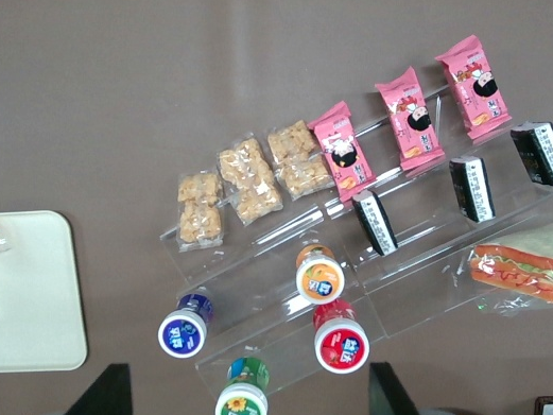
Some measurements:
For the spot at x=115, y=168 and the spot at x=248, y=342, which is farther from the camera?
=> the spot at x=115, y=168
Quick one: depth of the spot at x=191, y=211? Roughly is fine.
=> 59 centimetres
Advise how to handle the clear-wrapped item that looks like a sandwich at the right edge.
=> Grip gently to avoid squashing it
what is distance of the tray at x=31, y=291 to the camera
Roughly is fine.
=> 66 centimetres
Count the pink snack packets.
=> There are three pink snack packets.
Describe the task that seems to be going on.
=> A gripper seems to be picking or sorting small packaged snacks and bottles around a clear plastic tray.
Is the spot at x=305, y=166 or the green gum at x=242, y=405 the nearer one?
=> the green gum at x=242, y=405
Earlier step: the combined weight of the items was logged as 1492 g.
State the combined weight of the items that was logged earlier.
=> 1492 g
